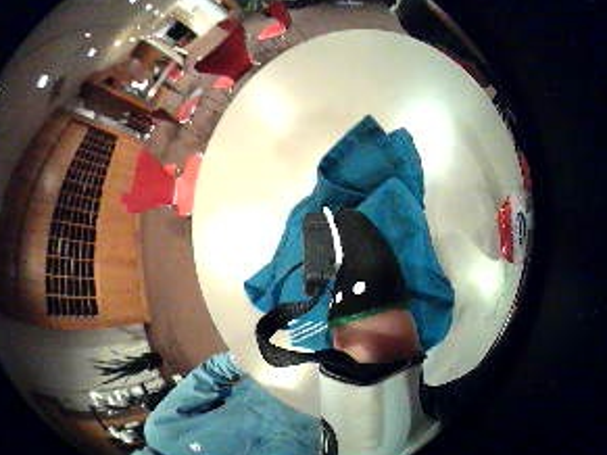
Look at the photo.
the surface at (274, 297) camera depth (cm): 22.2
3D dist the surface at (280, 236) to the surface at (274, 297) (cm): 9.5
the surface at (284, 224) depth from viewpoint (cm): 26.2
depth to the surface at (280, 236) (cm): 26.3
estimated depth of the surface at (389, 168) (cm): 17.8
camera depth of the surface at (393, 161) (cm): 17.6
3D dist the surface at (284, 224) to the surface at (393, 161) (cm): 17.6
